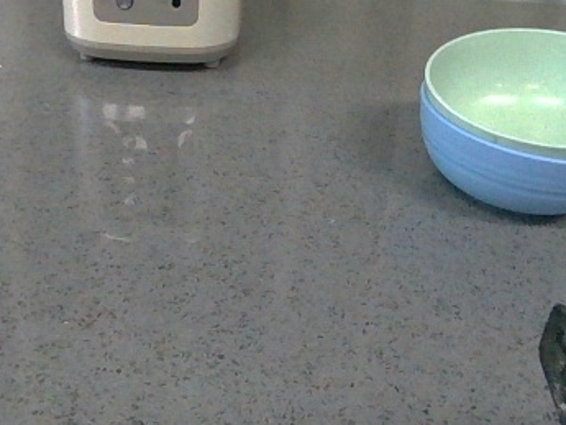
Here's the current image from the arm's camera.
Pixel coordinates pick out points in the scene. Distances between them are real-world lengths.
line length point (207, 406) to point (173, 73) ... 34.5 cm
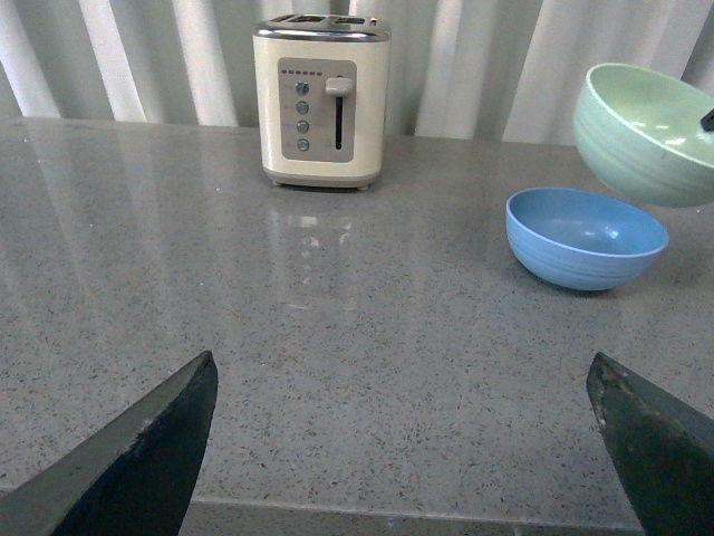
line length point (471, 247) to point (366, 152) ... 17.2 cm
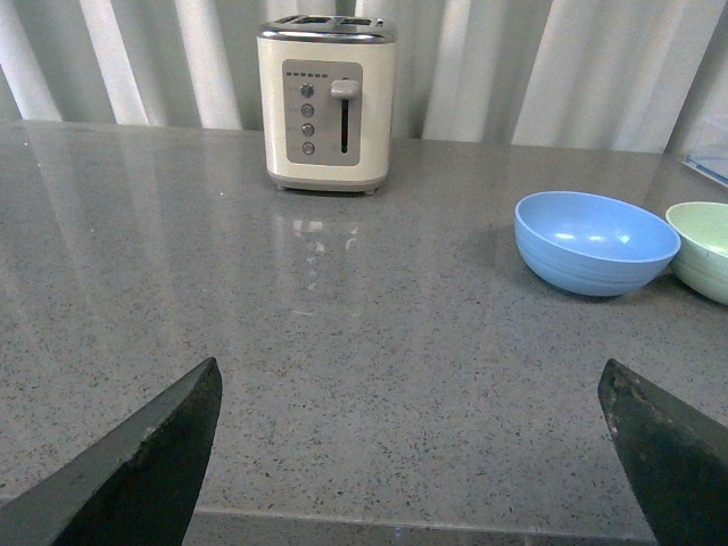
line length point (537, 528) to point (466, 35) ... 69.9 cm
